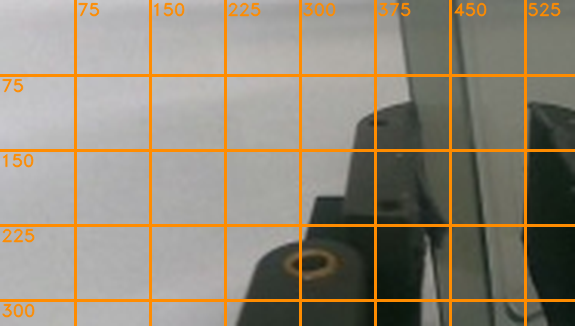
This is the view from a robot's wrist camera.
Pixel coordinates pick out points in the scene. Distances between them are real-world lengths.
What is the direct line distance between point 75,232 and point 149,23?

5.1 cm

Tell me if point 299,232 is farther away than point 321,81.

no

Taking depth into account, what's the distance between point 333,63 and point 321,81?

0.7 cm

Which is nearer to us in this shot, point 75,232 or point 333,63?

point 75,232

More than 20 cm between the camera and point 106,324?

no

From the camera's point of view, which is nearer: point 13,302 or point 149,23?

point 13,302

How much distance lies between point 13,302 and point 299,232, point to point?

5.2 cm

